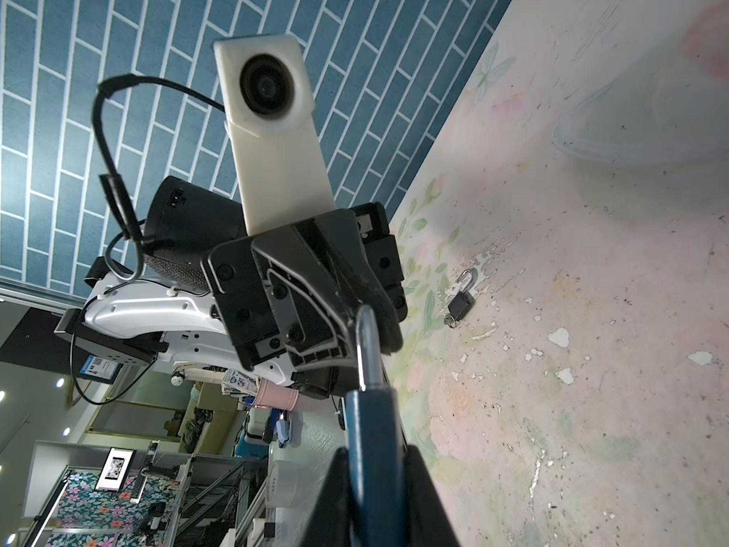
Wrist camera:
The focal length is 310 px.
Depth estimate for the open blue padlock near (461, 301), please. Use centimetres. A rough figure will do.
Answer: roughly 42 centimetres
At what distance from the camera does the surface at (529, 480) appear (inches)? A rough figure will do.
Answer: roughly 11 inches
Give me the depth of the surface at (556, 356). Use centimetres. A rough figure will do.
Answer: roughly 30 centimetres
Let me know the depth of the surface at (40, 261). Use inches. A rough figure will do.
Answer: roughly 27 inches
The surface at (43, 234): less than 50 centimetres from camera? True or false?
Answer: false
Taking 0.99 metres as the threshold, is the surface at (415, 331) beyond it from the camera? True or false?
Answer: false
